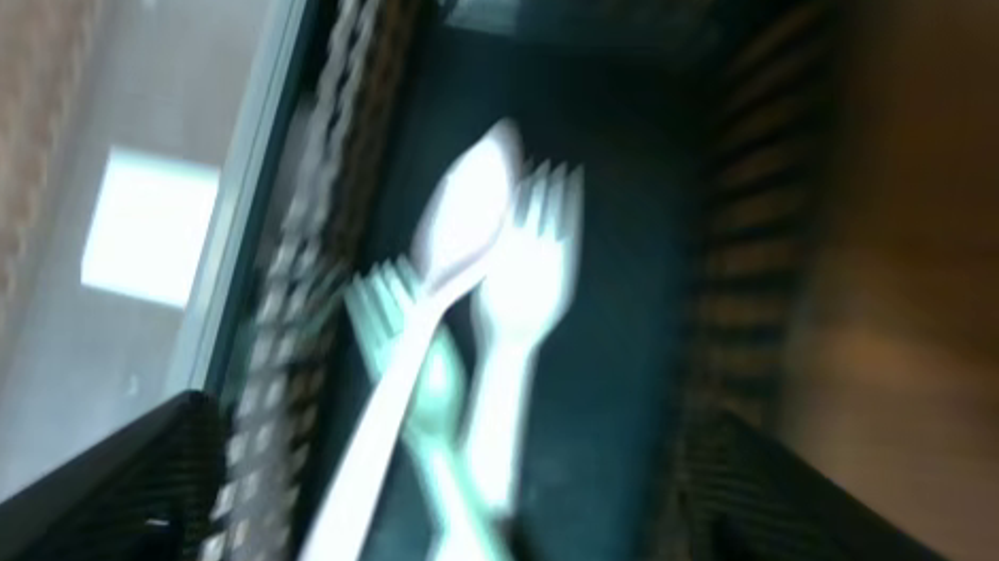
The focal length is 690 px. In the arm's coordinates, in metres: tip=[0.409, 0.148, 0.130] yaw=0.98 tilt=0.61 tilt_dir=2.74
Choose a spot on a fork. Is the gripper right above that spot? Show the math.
Fork: at (381, 294)
Going straight down, the gripper lands at: (501, 377)
Error right in the image ≈ -0.039 m
Error up in the image ≈ 0.027 m
Image right, in the arm's axes = (cos(yaw), sin(yaw)) = (cos(0.98), sin(0.98)) = (0.557, 0.830)
Image up, in the arm's axes = (-sin(yaw), cos(yaw)) = (-0.830, 0.557)
Move = error right × image right + error up × image up = -0.039 × (0.557, 0.830) + 0.027 × (-0.830, 0.557) = (-0.044, -0.017) m
Target = tip + move = (0.409, 0.148) + (-0.044, -0.017) = (0.365, 0.131) m
Length of the move = √((-0.044)² + (-0.017)²) = 0.047 m
Lined up (within 0.02 m)? 0.047 ≥ 0.02, so no
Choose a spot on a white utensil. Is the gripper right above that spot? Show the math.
White utensil: at (523, 296)
Going straight down, the gripper lands at: (501, 377)
Error right in the image ≈ 0.008 m
Error up in the image ≈ 0.026 m
Image right, in the arm's axes = (cos(yaw), sin(yaw)) = (cos(0.98), sin(0.98)) = (0.557, 0.830)
Image up, in the arm's axes = (-sin(yaw), cos(yaw)) = (-0.830, 0.557)
Move = error right × image right + error up × image up = 0.008 × (0.557, 0.830) + 0.026 × (-0.830, 0.557) = (-0.017, 0.021) m
Target = tip + move = (0.409, 0.148) + (-0.017, 0.021) = (0.392, 0.169) m
Length of the move = √((-0.017)² + 0.021²) = 0.027 m
Lined up (within 0.02 m)? 0.027 ≥ 0.02, so no
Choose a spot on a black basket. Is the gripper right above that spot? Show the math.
Black basket: at (693, 120)
Going straight down, the gripper lands at: (501, 377)
Error right in the image ≈ 0.065 m
Error up in the image ≈ 0.086 m
Image right, in the arm's axes = (cos(yaw), sin(yaw)) = (cos(0.98), sin(0.98)) = (0.557, 0.830)
Image up, in the arm's axes = (-sin(yaw), cos(yaw)) = (-0.830, 0.557)
Move = error right × image right + error up × image up = 0.065 × (0.557, 0.830) + 0.086 × (-0.830, 0.557) = (-0.035, 0.102) m
Target = tip + move = (0.409, 0.148) + (-0.035, 0.102) = (0.374, 0.250) m
Length of the move = √((-0.035)² + 0.102²) = 0.108 m
Lined up (within 0.02 m)? 0.108 ≥ 0.02, so no
